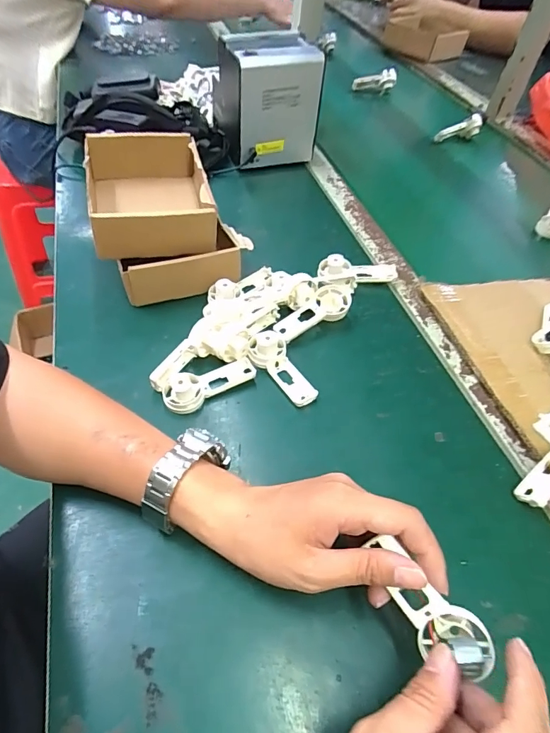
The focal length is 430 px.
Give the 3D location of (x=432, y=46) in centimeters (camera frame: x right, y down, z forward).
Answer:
(40.7, -83.1, 125.1)

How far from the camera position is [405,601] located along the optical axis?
0.26 m

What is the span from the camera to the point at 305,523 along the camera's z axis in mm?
258

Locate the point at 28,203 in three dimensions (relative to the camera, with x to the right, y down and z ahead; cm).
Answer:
(-70.9, -46.0, 122.4)

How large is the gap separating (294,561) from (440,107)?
112.8cm

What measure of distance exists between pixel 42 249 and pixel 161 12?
89.4cm

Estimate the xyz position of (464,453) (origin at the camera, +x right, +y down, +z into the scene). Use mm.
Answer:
(170, 82, 398)

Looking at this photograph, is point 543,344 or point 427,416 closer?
point 427,416

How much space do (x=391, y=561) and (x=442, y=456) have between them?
0.548ft

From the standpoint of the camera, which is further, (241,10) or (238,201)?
(241,10)

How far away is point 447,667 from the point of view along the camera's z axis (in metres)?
0.22

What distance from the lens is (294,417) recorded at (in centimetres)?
41.9

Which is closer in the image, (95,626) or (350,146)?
(95,626)

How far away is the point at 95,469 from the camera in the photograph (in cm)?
31.3

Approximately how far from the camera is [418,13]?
137.5 cm

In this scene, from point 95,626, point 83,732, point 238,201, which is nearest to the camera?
point 83,732

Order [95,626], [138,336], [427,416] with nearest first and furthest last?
1. [95,626]
2. [427,416]
3. [138,336]

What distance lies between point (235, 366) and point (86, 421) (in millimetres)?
163

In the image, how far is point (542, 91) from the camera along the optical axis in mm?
966

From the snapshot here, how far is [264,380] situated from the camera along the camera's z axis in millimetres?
433

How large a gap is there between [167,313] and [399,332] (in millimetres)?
263

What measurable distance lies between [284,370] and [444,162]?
2.218ft

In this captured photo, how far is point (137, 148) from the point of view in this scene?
546 mm
